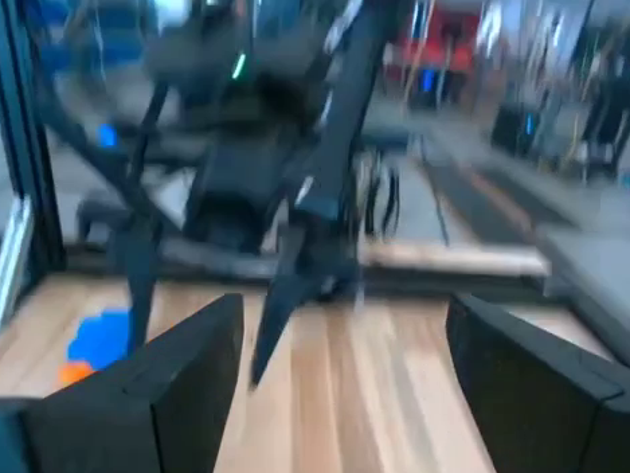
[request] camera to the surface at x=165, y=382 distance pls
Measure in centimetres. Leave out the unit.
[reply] 6.2
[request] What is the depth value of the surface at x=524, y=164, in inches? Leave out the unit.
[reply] 182.8
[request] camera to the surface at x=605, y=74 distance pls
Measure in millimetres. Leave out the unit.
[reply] 4081
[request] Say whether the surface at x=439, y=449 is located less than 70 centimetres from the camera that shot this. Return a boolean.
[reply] true
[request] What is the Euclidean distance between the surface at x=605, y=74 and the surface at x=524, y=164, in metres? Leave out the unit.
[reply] 1.058
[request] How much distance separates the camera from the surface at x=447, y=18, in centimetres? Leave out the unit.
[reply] 470.3
